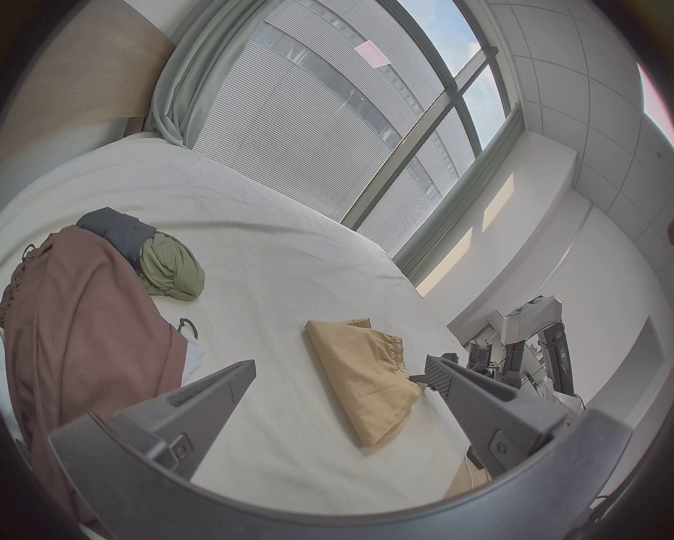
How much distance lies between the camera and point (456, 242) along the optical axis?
1896 millimetres

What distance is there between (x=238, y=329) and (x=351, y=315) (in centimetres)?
31.4

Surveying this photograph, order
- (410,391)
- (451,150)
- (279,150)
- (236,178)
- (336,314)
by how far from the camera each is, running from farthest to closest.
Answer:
(451,150), (279,150), (236,178), (336,314), (410,391)

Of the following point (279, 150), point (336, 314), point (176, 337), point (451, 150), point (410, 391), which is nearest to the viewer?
point (176, 337)

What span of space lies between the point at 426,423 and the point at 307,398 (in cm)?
31.8

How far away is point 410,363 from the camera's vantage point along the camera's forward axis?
19.30 inches

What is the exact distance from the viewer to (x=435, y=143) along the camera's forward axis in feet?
4.233

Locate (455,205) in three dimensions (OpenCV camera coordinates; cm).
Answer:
(127.6, -69.8, 167.7)

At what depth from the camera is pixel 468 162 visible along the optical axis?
1.574 metres

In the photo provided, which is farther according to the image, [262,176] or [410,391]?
[262,176]

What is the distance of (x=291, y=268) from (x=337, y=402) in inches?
13.82

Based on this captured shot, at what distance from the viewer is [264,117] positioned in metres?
0.848

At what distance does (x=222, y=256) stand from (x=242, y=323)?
169mm

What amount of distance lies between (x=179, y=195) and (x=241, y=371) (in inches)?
22.58

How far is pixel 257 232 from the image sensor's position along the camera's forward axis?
1.712 feet

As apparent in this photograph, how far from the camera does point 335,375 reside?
28.5 cm

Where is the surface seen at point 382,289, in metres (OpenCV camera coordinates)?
(0.210, 0.091, 0.824)

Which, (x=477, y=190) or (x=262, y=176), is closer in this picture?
(x=262, y=176)

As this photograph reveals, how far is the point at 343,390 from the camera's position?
0.872ft

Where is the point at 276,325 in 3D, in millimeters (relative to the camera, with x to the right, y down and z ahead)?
(-113, 103, 322)

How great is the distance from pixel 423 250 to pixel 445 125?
130.0cm

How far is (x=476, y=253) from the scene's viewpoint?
1712 millimetres

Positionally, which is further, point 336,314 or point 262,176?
point 262,176
